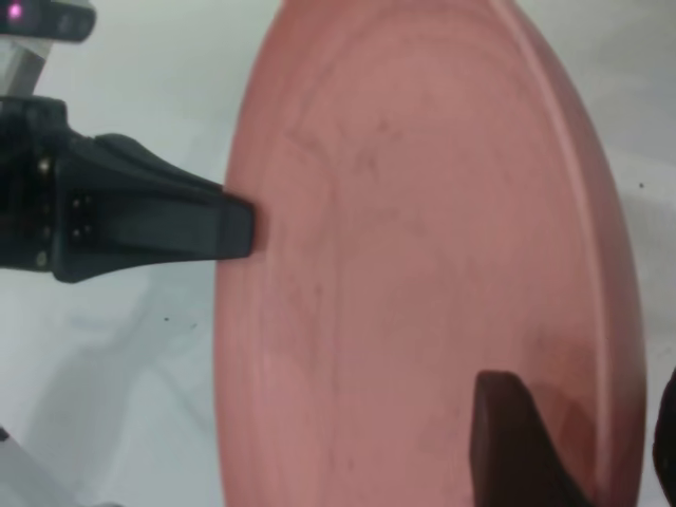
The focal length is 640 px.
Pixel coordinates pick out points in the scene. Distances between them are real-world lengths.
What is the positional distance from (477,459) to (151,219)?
7.09 inches

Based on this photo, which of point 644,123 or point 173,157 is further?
point 173,157

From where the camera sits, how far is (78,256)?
0.835ft

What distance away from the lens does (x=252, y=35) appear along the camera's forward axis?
0.540 meters

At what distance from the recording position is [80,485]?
0.507 meters

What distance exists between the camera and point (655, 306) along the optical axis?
0.289 metres

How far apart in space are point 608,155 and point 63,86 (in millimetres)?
628

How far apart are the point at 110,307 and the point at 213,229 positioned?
12.93 inches

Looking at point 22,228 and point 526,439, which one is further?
point 22,228

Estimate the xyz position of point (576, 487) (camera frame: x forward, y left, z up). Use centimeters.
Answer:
(8.7, -3.3, -3.1)

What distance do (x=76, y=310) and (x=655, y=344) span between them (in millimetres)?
482

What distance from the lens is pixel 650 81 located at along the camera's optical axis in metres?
0.319

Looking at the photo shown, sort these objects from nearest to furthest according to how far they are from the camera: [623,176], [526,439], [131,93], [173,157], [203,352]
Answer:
[526,439] → [623,176] → [203,352] → [173,157] → [131,93]

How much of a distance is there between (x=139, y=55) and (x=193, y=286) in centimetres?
29.0

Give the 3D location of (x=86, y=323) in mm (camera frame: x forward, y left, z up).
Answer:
(571, 217, -57)

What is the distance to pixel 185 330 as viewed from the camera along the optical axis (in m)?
0.485

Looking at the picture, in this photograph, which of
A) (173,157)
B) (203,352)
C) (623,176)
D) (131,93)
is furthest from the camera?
(131,93)

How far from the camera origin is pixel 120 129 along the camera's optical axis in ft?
2.071

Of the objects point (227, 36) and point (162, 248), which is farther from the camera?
point (227, 36)

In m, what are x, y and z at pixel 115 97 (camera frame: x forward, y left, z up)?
(0.658, 0.220, 0.164)

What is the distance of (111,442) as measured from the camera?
500 millimetres

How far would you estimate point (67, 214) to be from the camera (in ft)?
0.816

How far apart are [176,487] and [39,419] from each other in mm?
200
